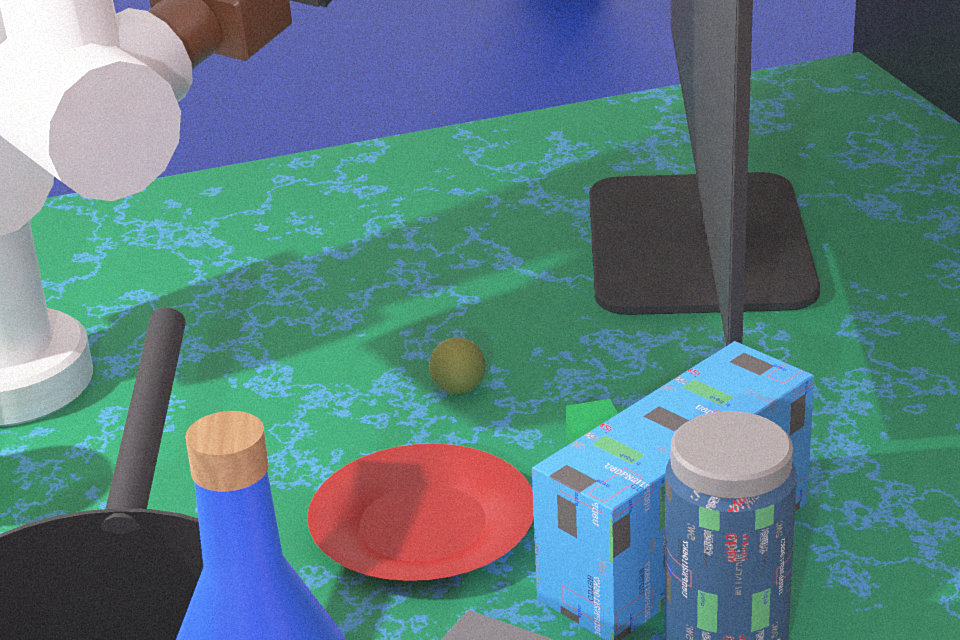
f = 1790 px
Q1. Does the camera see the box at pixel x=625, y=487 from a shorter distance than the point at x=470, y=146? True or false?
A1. True.

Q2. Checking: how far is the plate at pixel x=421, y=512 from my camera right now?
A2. About 1.14 meters.

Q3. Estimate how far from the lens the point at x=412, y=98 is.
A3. About 3.33 meters.

